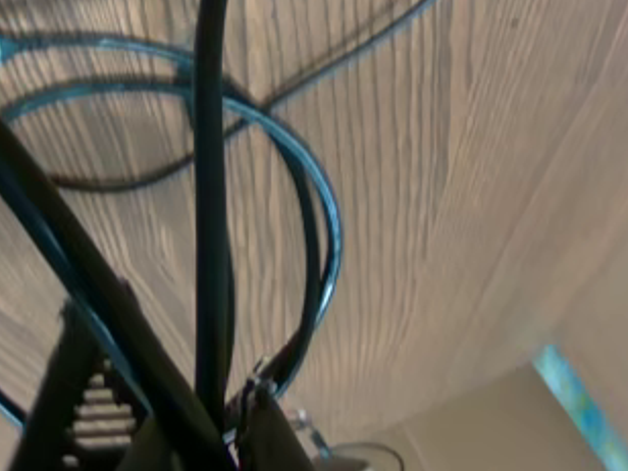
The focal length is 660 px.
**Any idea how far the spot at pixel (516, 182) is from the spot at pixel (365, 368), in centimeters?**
roughly 28.0 cm

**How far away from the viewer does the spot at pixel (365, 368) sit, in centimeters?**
The camera is 70.5 cm from the spot at pixel (365, 368).

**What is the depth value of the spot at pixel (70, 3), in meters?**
Depth: 0.223 m.

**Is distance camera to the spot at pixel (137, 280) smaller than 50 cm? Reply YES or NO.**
YES

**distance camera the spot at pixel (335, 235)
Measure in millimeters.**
I'd say 444 mm.

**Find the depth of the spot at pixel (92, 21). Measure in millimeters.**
Its depth is about 234 mm.

